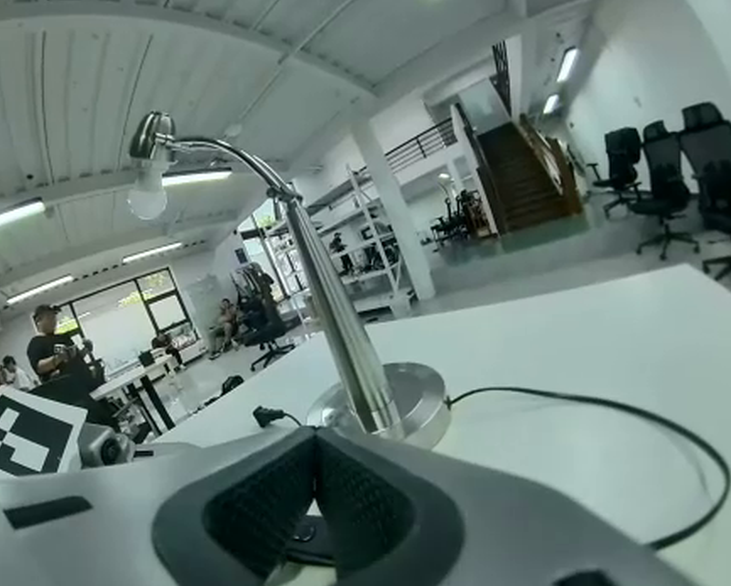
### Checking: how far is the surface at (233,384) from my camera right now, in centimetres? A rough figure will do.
Roughly 208 centimetres from the viewpoint.

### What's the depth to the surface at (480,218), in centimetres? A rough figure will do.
Maybe 454 centimetres.

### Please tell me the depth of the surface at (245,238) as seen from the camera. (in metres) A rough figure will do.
Around 4.73 metres.

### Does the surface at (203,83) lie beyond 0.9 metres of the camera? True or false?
true

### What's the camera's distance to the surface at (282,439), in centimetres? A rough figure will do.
About 9 centimetres.

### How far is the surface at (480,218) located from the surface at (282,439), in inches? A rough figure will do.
About 202 inches apart.

